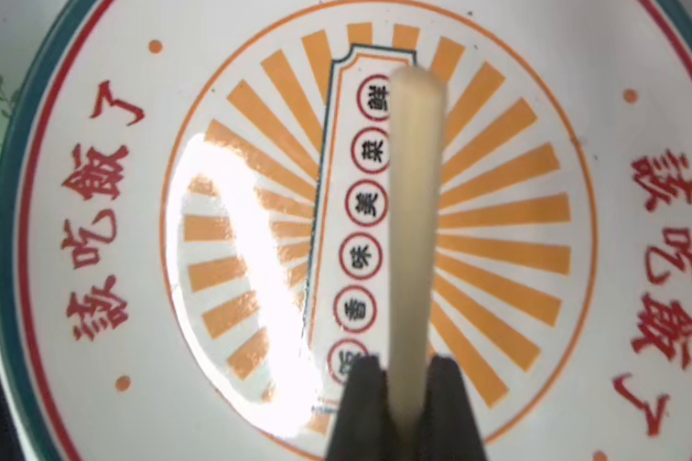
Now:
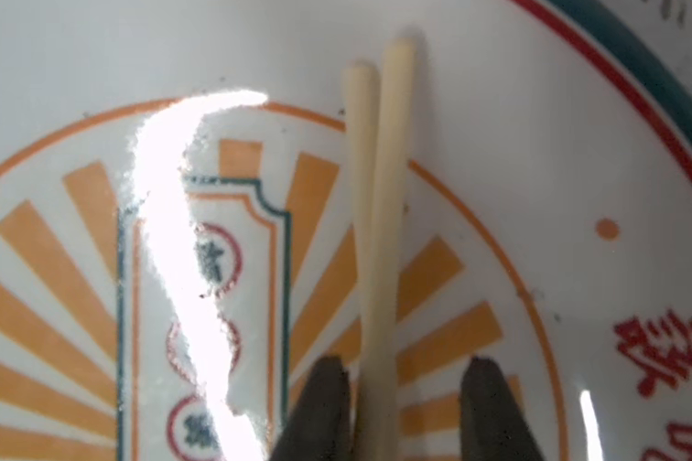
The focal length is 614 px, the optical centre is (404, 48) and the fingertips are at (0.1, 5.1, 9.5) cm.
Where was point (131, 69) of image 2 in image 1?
out of view
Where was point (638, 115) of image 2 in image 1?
[646, 12]
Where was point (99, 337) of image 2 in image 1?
[311, 137]
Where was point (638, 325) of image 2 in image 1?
[647, 161]
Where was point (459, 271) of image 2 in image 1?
[534, 121]
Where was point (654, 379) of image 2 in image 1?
[656, 198]
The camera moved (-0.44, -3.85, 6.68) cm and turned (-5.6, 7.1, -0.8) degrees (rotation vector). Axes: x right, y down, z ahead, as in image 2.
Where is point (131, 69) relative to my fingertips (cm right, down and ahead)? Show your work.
In image 1: out of view, so can't triangulate
Estimated depth ≈ 10.2 cm
Right of the camera = (x − centre x) × depth ÷ focal length = (131 − 404) × 10.2 ÷ 614 = -4.5 cm
Down from the camera = (y − centre y) × depth ÷ focal length = (69 − 48) × 10.2 ÷ 614 = 0.3 cm
From the fingertips = (right, down, depth) − fingertips = (-4.5, 0.3, 10.2) − (0.1, 5.1, 9.5) = (-4.6, -4.8, 0.7) cm
Would the fingertips close on that exact spot? no
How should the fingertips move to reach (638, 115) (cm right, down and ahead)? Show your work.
In image 1: (646, 12)
Lens distortion: small
With the camera's turn undone = (646, 12) rotated by (5.6, -7.1, 0.8) degrees = (565, -43)
Shift in y = -43 − 115 = -158 px
Pixels from centre = -43 − 48 = -91 px
Depth = (focal length × move down − pixels from centre × move ahead) ÷ shift = (614 × (-3.85) − (-91) × 6.68) ÷ (-158) = (-2363.9 − (-607.88)) ÷ (-158) = -1756.02 ÷ (-158) = 11.1 cm
Right of the camera = (x − centre x) × depth ÷ focal length = (638 − 404) × 11.1 ÷ 614 = 4.2 cm
Down from the camera = (y − centre y) × depth ÷ focal length = (115 − 48) × 11.1 ÷ 614 = 1.2 cm
From the fingertips = (right, down, depth) − fingertips = (4.2, 1.2, 11.1) − (0.1, 5.1, 9.5) = (4.1, -3.9, 1.6) cm
Would the fingertips close on that exact spot? no
